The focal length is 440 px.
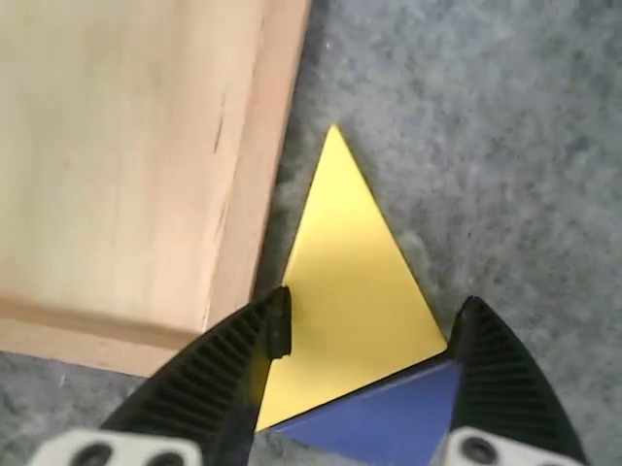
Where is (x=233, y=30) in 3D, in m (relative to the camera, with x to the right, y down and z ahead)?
(-0.022, -0.051, 0.110)

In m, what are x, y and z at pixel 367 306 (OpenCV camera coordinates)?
(0.013, 0.020, 0.122)

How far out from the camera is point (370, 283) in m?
0.121

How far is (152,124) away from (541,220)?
10.9cm

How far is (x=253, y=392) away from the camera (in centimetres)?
9.8

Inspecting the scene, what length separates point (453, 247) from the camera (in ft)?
0.406

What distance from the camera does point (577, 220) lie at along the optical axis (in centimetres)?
12.4

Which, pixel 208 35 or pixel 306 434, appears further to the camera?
pixel 306 434

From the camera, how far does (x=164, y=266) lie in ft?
0.403

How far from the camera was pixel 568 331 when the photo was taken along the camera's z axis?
13.1 cm

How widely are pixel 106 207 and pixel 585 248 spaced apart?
13.4 cm

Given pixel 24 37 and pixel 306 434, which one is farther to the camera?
pixel 306 434

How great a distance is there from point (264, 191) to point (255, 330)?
1.46 inches

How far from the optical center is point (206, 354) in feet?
0.312

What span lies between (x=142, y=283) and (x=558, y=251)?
11.8cm

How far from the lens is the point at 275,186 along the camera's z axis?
4.69 inches
